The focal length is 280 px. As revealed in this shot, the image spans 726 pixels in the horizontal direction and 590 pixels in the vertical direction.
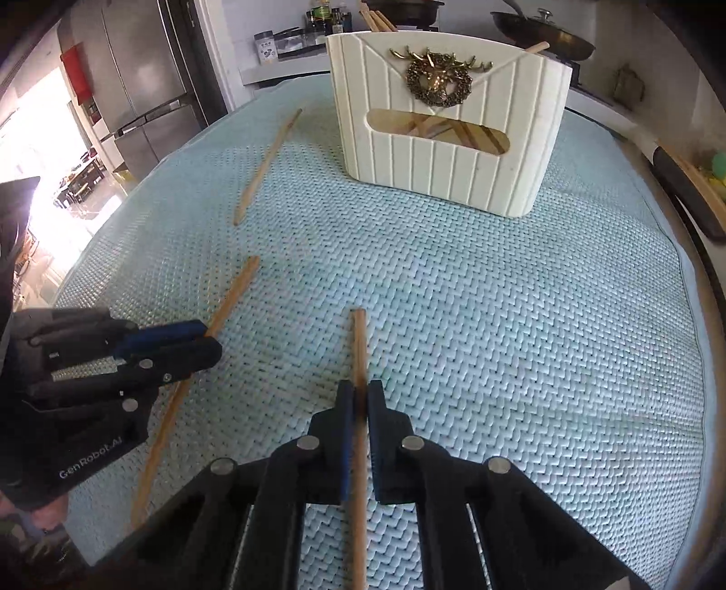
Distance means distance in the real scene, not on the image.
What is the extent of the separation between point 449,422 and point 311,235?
142 mm

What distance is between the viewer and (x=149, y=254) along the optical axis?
203 mm

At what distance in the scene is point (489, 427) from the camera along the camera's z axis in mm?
112

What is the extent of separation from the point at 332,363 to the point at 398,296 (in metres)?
0.051

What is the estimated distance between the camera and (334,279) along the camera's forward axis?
0.160m

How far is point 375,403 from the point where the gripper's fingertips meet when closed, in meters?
0.026

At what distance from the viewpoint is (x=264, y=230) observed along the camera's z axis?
0.636 ft

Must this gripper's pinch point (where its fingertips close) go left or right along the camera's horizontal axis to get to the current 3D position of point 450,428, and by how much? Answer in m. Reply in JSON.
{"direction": "right", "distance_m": 0.041}

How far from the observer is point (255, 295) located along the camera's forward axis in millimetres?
161

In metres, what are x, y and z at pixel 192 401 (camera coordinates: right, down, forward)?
(-0.092, 0.049, 0.129)

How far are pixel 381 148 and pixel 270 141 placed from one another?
187 millimetres

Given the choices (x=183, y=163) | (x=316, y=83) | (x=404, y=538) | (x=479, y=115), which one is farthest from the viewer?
(x=316, y=83)

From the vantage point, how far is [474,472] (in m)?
0.067

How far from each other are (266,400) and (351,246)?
0.341 ft

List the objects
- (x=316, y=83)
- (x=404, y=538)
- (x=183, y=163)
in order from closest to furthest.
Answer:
(x=404, y=538) < (x=183, y=163) < (x=316, y=83)

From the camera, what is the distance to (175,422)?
123mm

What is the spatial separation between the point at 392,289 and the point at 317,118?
11.86 inches

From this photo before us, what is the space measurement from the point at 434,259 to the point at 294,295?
0.085 metres

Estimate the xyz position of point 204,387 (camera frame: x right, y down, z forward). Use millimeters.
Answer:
(-85, 40, 132)

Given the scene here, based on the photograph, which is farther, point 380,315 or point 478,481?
point 380,315

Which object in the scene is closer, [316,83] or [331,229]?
[331,229]

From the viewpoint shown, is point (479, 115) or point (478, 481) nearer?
point (478, 481)

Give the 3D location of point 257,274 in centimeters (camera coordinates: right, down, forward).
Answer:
(-6.5, -2.6, 17.1)

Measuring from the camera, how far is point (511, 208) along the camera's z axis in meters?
0.167

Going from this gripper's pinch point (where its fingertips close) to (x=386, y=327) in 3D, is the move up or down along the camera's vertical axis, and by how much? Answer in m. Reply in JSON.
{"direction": "up", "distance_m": 0.030}

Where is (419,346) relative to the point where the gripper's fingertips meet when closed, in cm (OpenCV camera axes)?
(2.9, -2.1, 0.7)

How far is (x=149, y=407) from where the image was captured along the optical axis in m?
0.083
